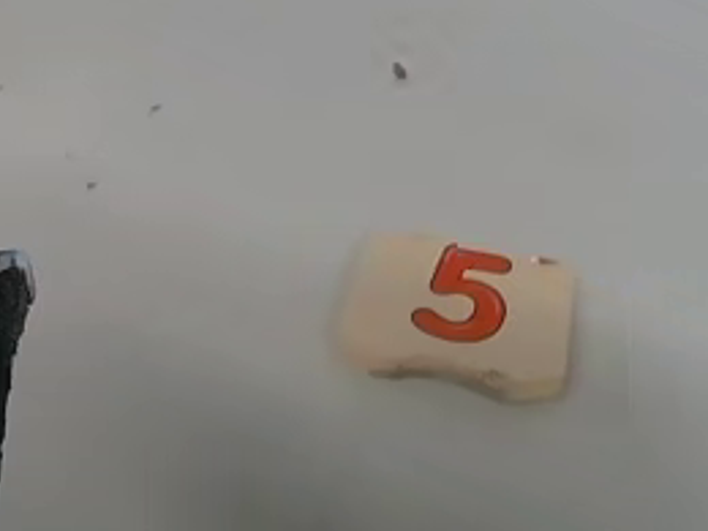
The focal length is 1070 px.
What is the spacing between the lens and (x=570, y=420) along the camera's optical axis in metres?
0.159

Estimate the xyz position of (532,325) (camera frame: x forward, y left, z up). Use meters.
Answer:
(0.169, -0.028, -0.009)

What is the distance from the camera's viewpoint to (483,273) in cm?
17.6

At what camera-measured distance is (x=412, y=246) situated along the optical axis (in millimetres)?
181

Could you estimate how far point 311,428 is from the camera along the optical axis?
6.08 inches

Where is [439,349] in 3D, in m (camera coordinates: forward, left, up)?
(0.164, -0.013, -0.013)

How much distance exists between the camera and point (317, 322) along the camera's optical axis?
17.0cm

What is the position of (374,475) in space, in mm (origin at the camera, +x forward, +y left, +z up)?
(150, -3, -29)

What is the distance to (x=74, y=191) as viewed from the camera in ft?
0.618

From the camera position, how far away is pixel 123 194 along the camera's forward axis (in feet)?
0.617

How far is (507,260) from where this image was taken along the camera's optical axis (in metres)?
0.179

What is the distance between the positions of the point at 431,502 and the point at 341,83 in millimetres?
97

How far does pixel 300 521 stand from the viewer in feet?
0.472
